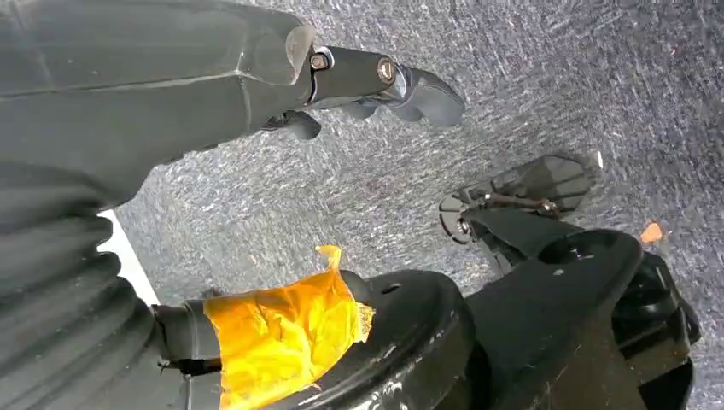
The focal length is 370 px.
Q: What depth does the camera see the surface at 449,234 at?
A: ~0.650 m
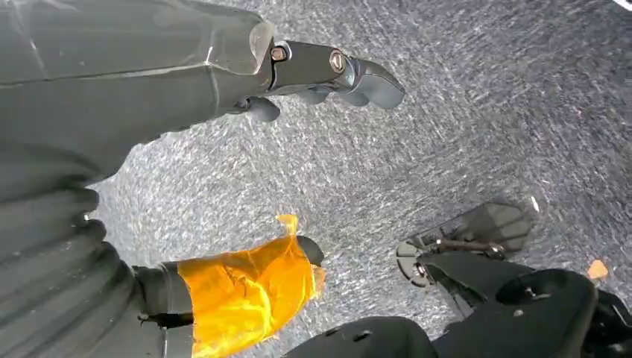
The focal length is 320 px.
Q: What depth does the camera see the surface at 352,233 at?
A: ~0.677 m
